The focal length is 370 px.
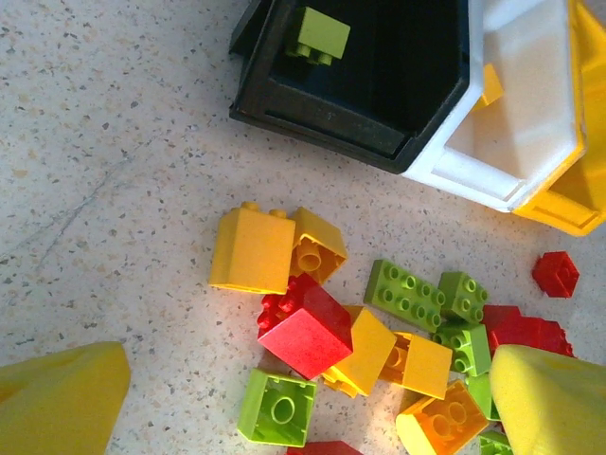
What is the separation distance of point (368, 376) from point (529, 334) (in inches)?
6.50

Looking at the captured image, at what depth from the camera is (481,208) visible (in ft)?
1.080

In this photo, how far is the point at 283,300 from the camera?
0.183 meters

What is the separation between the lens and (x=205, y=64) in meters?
0.214

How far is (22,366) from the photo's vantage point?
7.6 centimetres

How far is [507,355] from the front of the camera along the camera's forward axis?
0.086 metres

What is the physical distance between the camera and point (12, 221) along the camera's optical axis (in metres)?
0.159

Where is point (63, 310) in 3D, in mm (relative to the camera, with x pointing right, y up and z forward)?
(-107, -37, 163)

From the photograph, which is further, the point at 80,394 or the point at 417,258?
the point at 417,258

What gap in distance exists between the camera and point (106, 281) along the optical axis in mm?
174

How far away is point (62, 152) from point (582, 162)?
437mm

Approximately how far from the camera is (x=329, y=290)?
23.5 centimetres

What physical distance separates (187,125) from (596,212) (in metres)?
0.367

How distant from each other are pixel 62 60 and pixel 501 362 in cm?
21.9

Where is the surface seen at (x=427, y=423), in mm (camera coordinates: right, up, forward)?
(78, -123, 230)

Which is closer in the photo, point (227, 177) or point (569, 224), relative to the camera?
point (227, 177)

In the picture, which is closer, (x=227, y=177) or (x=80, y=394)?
(x=80, y=394)

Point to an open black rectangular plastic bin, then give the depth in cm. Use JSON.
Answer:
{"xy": [322, 128], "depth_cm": 20.8}
